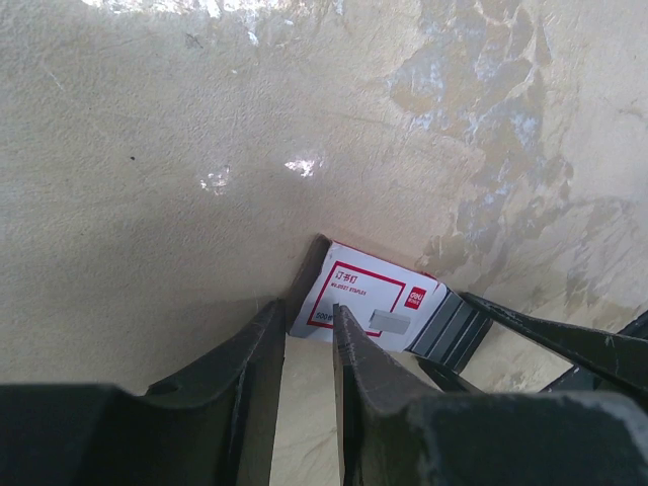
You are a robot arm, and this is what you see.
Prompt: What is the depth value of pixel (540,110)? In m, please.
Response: Somewhere near 0.196 m.

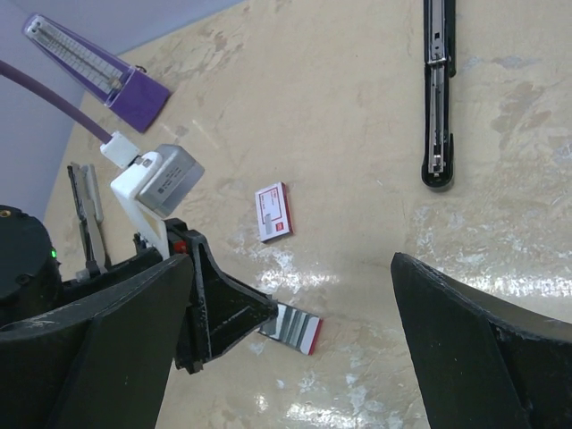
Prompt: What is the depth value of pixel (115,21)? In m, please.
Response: Somewhere near 0.726 m.

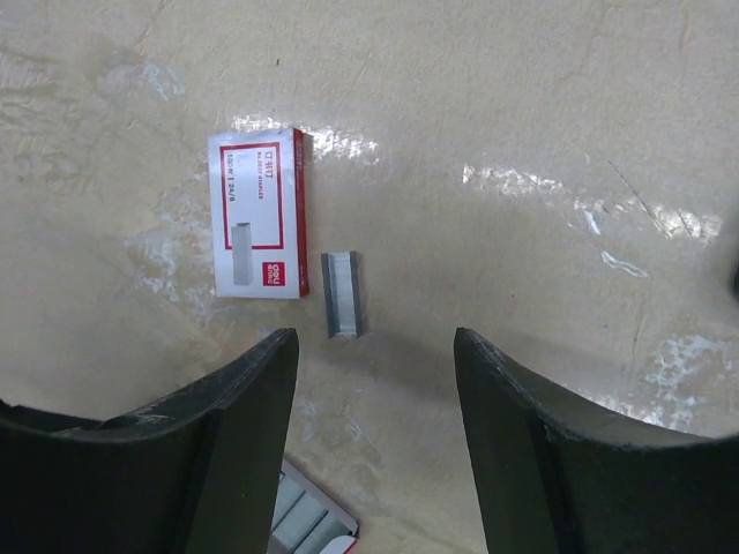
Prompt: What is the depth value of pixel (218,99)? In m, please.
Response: Somewhere near 0.195 m.

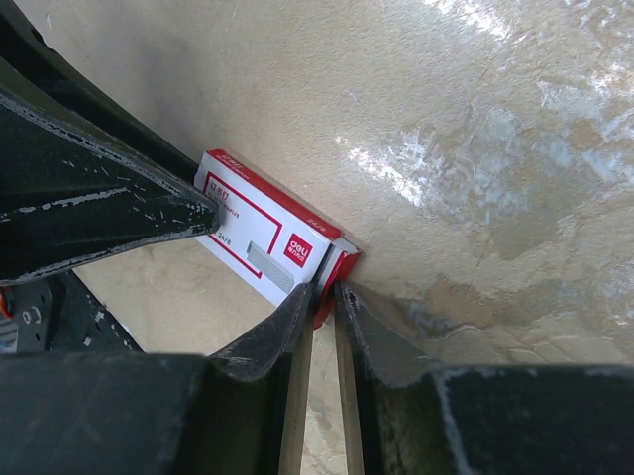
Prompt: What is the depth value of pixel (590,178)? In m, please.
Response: Somewhere near 0.103 m.

